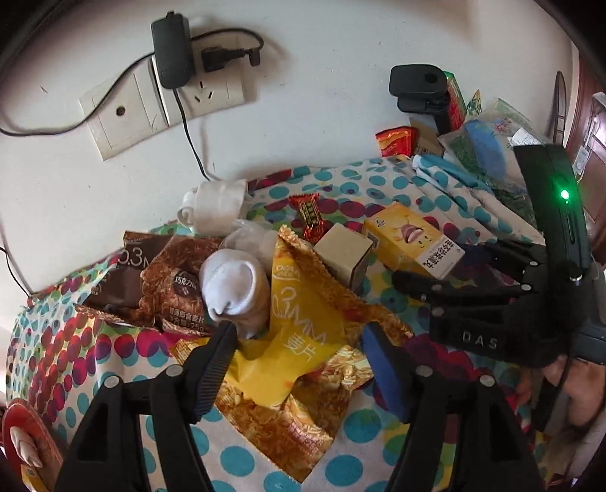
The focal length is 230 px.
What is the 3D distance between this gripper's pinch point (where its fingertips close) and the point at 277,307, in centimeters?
2.5

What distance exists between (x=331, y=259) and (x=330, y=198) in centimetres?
15.4

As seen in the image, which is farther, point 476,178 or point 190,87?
point 476,178

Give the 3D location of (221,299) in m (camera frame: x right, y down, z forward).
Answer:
(-0.046, 0.023, 0.131)

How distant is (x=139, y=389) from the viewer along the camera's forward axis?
0.061 m

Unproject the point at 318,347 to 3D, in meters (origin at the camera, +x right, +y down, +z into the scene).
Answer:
(0.009, 0.040, 0.101)

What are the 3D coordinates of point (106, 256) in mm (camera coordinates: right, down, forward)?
(-271, -7, 244)

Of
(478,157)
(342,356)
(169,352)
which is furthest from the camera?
(478,157)

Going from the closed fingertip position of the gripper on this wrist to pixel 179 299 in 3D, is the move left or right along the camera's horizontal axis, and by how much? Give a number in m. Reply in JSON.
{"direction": "left", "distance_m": 0.077}

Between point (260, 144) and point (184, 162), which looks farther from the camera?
point (260, 144)

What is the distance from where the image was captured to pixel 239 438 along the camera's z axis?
12.1 cm

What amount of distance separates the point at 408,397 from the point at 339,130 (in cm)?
31.3

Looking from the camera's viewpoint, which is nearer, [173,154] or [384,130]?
[173,154]

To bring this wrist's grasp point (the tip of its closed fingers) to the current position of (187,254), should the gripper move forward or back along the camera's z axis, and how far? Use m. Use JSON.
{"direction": "forward", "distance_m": 0.028}

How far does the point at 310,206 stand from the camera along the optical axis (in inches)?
8.95

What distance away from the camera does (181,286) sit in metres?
0.137

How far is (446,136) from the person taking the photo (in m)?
0.259

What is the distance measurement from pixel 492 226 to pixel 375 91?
0.235 meters

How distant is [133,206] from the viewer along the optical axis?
0.227m

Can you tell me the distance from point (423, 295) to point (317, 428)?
109mm

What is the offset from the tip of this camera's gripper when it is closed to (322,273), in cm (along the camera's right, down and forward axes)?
(1.3, -2.8, -0.1)

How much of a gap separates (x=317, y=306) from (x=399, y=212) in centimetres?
13.0

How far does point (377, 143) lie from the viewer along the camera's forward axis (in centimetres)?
31.7

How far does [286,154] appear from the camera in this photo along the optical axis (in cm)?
27.7

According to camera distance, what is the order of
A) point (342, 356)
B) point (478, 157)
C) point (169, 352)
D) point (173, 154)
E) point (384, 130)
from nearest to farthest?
point (342, 356) < point (169, 352) < point (173, 154) < point (478, 157) < point (384, 130)

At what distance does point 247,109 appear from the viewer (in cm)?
21.4

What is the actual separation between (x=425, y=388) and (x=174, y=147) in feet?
0.935
